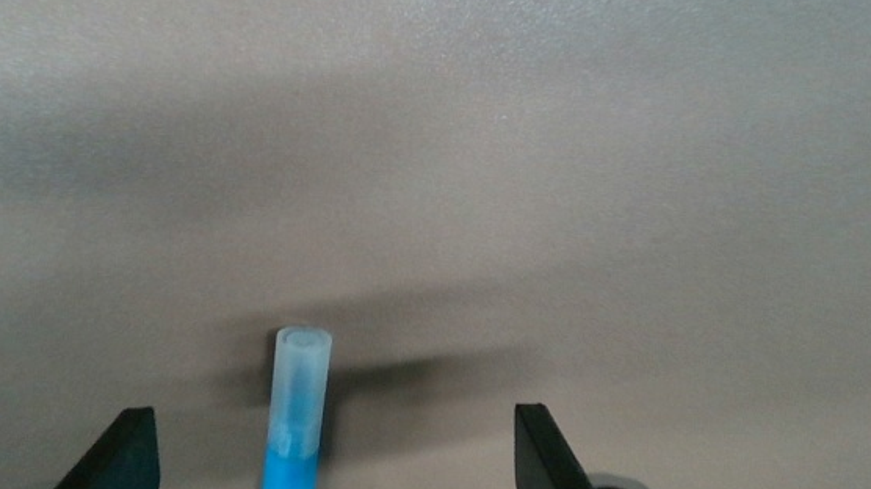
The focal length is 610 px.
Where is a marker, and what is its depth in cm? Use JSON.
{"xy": [296, 460], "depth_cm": 17.2}
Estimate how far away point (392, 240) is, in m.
0.168
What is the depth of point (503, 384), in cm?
18.1
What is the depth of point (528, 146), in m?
0.163
